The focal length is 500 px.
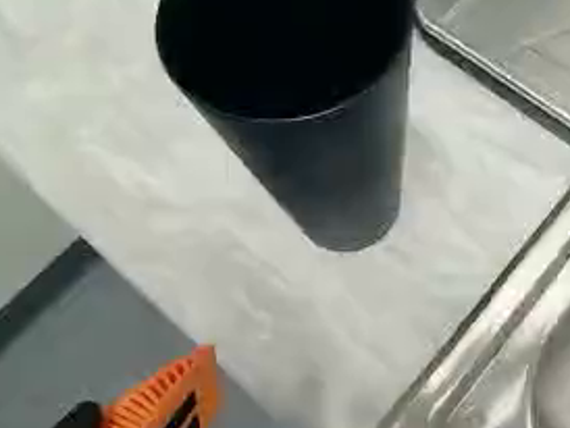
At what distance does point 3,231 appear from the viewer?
1.068m

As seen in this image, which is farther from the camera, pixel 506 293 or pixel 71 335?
pixel 71 335

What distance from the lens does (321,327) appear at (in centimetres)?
30.5

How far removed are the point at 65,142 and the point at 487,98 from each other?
11.94 inches

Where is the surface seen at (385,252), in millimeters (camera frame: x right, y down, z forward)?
(64, 25, 310)

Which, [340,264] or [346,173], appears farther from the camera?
[340,264]

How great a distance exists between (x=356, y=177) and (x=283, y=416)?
157 mm

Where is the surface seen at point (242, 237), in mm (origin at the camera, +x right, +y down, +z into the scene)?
(-26, 16, 342)

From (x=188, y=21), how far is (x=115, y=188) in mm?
204

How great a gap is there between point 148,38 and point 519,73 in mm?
287

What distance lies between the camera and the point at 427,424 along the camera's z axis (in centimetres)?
26.7

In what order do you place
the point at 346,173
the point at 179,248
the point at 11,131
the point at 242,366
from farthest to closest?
the point at 11,131 → the point at 179,248 → the point at 242,366 → the point at 346,173

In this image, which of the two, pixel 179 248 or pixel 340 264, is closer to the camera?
pixel 340 264

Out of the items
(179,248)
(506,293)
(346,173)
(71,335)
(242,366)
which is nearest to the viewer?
(346,173)

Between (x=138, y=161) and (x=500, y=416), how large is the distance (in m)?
0.297

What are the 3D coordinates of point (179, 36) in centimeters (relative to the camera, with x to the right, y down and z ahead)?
(-3.6, -6.4, 19.7)

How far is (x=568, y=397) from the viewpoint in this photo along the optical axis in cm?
42.0

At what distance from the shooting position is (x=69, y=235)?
1205mm

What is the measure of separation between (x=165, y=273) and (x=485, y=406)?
21.7cm

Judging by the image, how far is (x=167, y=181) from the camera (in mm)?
375

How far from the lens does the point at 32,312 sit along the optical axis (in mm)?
1222

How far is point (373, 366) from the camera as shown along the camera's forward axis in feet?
0.941

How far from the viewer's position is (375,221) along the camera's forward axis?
280 millimetres
